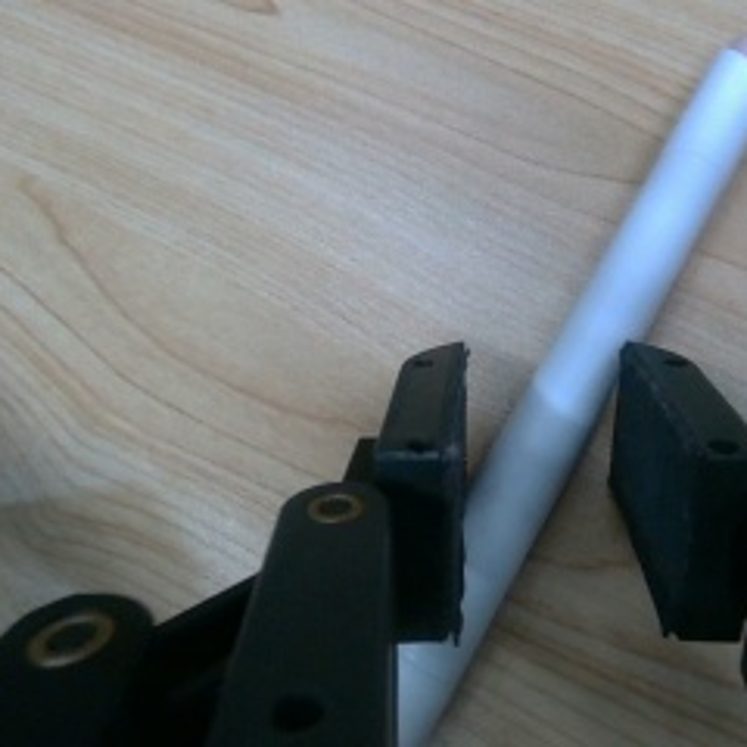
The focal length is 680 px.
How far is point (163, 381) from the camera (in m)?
0.122
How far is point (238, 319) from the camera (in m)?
0.124
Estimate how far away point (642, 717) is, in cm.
10.1
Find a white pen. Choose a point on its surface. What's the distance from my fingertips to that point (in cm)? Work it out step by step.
Where the fingertips would meet: pixel (528, 412), depth ≈ 11.2 cm
White pen: pixel (536, 446), depth ≈ 10.4 cm
Ahead = object depth - fingertip depth = 10.4 - 11.2 = -0.8 cm
Right of the fingertips ≈ 0.1 cm
Down from the fingertips ≈ 0.5 cm
Straight-line distance = √(ahead² + right² + down²) = √((-0.8)² + 0.1² + 0.5²) = 0.9 cm
